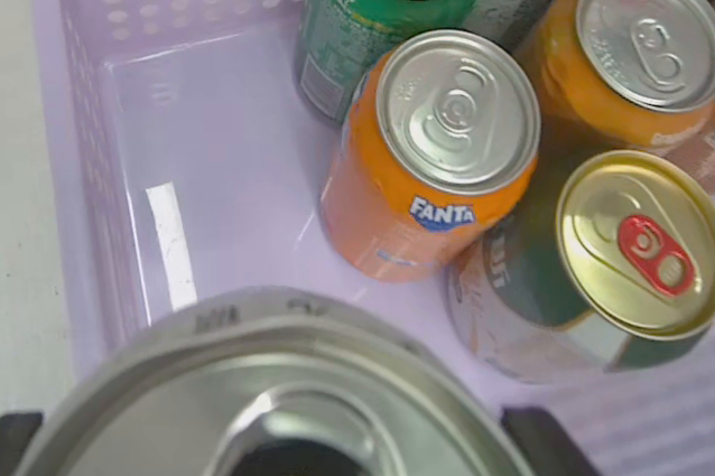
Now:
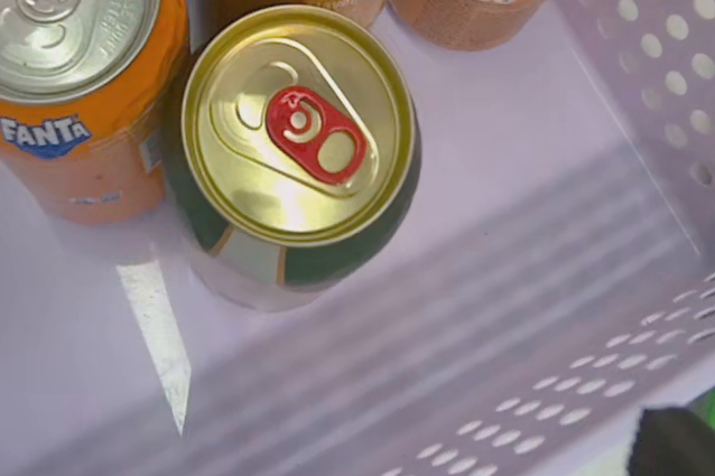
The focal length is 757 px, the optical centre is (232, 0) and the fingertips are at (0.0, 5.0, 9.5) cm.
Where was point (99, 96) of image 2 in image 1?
[492, 195]
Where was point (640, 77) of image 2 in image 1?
out of view
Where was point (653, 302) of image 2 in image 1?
out of view
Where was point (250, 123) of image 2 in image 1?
[605, 235]
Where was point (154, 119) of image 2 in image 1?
[505, 215]
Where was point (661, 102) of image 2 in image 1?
out of view
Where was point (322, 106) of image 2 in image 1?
[660, 234]
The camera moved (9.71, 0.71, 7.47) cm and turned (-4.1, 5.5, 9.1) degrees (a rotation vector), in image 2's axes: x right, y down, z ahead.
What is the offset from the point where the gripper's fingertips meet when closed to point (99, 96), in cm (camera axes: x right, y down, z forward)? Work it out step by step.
In image 1: (492, 195)
Lens distortion: small
With the camera's turn undone = (492, 195) rotated by (4.1, -5.5, -9.1) degrees = (432, 98)
Parallax in x = 432 - 99 = 333 px
Pixels from centre = 432 - 232 = 200 px
Depth = (focal length · move right - pixels from centre · move ahead) / parallax = (757 · 9.71 - 200 · 7.47) / 333 = (7350.47 - 1494) / 333 = 5856.47 / 333 = 17.6 cm
Right of the camera = (x - centre x) · depth / focal length = (99 - 232) · 17.6 / 757 = -3.1 cm
Down from the camera = (y - centre y) · depth / focal length = (96 - 0) · 17.6 / 757 = 2.2 cm
Offset = (right, down, depth) - fingertips = (-3.1, 2.2, 17.6) - (0.0, 5.0, 9.5) = (-3.1, -2.8, 8.1) cm
Between the fingers? no
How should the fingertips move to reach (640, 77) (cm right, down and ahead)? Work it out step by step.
In image 1: out of view, so can't triangulate
Estimated depth ≈ 29.2 cm
Right of the camera ≈ 15.6 cm
Down from the camera ≈ 2.7 cm
Offset = (right, down, depth) - fingertips = (15.6, 2.7, 29.2) - (0.0, 5.0, 9.5) = (15.6, -2.3, 19.7) cm
Between the fingers? no
